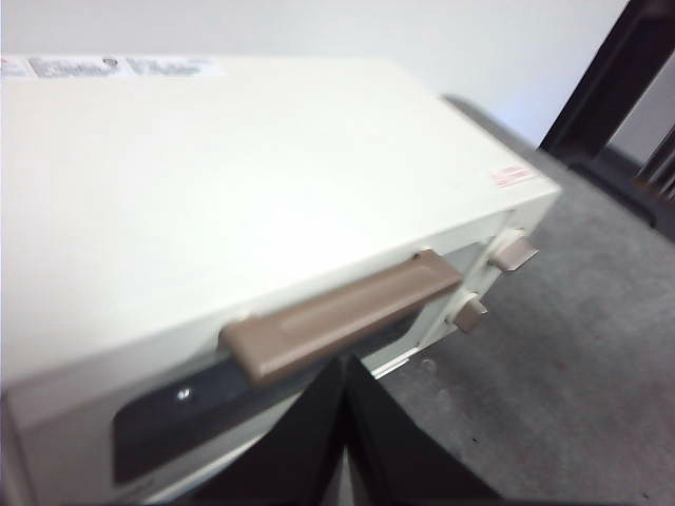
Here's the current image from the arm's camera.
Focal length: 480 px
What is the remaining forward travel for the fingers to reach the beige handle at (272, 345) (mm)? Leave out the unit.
68
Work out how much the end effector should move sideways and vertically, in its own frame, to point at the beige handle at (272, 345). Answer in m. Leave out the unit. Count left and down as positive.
[+0.031, +0.035]
